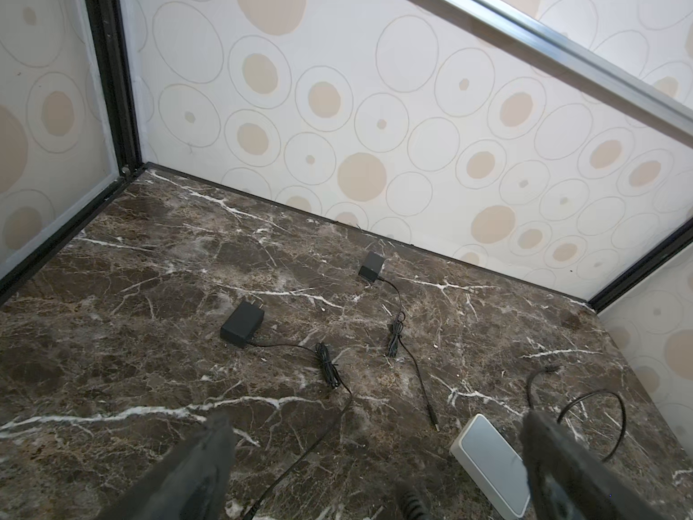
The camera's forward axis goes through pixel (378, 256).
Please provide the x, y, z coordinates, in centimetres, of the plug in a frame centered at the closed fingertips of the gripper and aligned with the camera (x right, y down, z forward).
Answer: (8.6, 17.0, 33.8)
